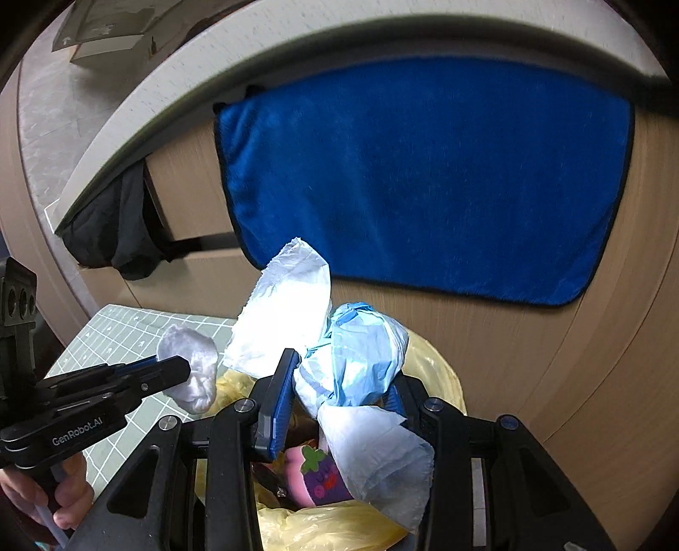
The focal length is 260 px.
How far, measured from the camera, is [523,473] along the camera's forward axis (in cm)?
4.2

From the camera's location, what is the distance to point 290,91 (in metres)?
0.16

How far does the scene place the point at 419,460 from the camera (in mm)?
60

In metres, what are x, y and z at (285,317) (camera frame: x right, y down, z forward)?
(-0.026, 0.015, 0.124)

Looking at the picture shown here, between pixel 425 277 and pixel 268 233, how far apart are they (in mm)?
152

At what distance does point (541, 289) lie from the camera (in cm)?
18.9

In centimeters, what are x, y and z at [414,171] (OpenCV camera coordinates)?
(5.5, -8.4, 17.1)

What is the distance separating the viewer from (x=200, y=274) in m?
0.33

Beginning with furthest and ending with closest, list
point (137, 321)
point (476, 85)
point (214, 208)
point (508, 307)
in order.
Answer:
1. point (137, 321)
2. point (214, 208)
3. point (508, 307)
4. point (476, 85)

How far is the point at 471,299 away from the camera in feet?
0.74

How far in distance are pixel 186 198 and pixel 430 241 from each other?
0.881 feet

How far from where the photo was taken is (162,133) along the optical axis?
0.690ft

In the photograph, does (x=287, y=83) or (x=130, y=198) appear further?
(x=130, y=198)

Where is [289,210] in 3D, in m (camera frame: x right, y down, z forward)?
(-0.043, -0.068, 0.221)

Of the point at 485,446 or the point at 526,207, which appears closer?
the point at 485,446

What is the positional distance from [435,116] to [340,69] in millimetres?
77

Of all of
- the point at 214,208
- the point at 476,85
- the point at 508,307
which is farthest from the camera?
the point at 214,208

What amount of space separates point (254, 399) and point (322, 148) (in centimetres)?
17.6

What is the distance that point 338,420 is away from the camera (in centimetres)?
7.9

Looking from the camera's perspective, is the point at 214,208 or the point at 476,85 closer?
the point at 476,85

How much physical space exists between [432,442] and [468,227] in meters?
0.17

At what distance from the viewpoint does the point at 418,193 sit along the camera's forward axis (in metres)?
0.18
